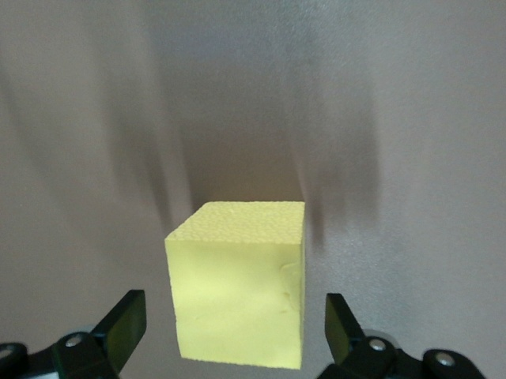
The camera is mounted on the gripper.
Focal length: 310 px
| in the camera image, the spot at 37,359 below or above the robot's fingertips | below |
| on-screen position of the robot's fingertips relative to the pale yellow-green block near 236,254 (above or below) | below |
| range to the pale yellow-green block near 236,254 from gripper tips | 5 cm |
